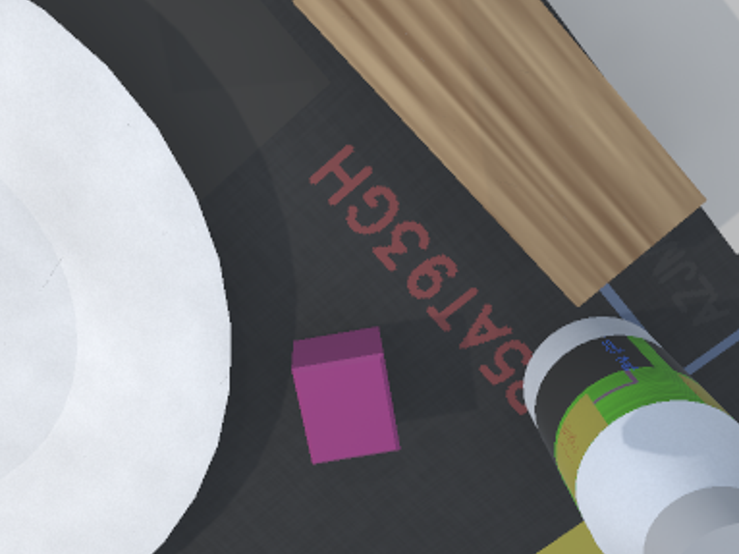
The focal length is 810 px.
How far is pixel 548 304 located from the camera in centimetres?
25.3

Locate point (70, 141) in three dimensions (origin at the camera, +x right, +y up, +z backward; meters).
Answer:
(-0.082, 0.037, -0.217)

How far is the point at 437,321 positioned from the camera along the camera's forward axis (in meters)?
0.25

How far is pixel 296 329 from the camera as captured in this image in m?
0.25

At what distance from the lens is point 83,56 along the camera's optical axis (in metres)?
0.20

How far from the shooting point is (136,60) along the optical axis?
0.22 m

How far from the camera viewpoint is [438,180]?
239mm

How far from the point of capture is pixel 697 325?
10.18 inches

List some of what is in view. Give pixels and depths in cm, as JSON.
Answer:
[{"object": "bottle", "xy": [666, 477], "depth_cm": 18.6}, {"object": "block", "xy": [344, 394], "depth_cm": 23.4}]

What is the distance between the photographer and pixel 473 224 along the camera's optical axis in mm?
244
